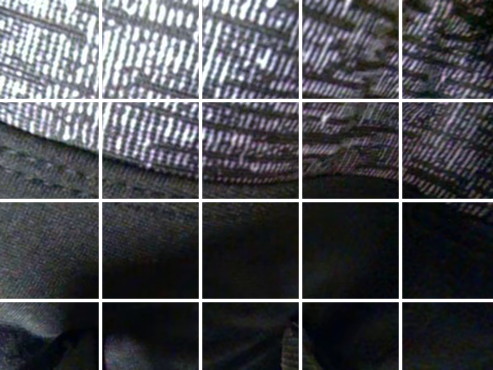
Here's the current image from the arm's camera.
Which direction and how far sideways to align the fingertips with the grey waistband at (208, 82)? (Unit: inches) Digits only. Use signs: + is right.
0.1

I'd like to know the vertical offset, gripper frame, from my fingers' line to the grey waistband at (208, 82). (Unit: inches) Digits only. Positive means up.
2.5

